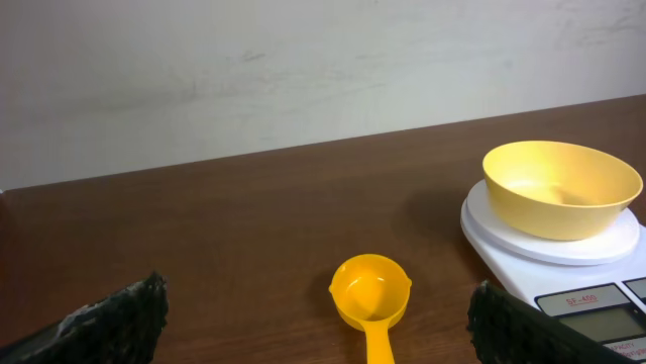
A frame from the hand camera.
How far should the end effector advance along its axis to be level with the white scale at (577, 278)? approx. 13.4 centimeters
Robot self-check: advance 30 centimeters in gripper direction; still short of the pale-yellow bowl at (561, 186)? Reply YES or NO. NO
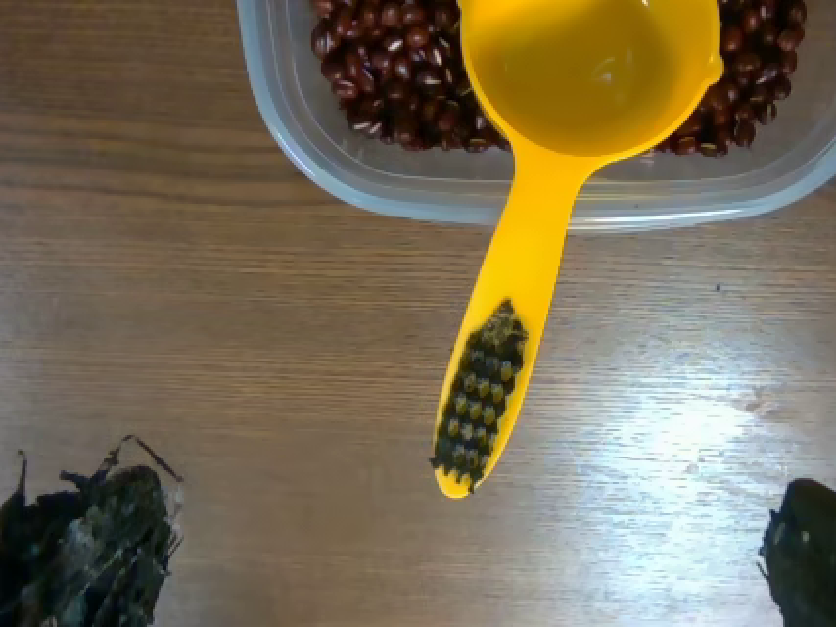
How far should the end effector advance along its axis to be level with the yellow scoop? approx. 9.9 centimeters
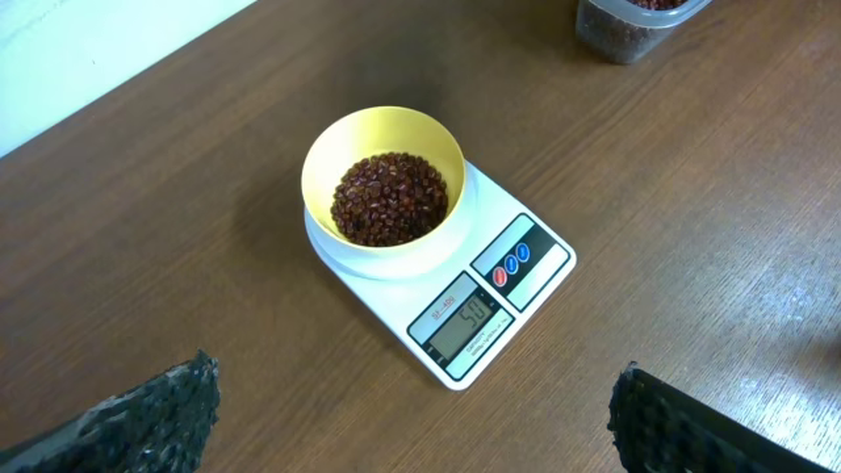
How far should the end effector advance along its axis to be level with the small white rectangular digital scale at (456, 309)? approx. 20.4 centimeters
